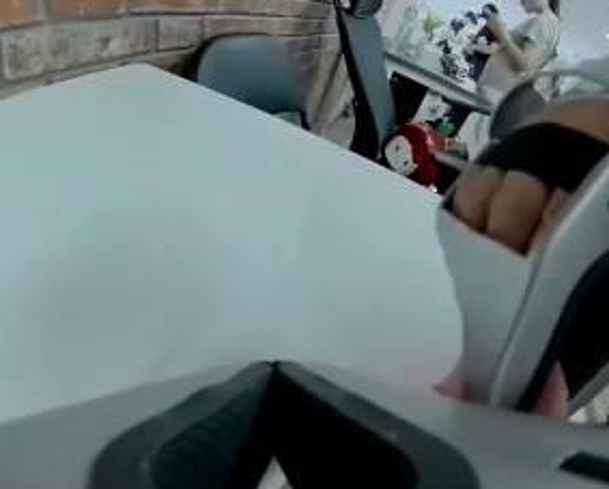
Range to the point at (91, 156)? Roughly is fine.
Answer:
22 cm
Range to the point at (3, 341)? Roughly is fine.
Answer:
12 cm
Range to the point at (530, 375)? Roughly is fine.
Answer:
10 cm
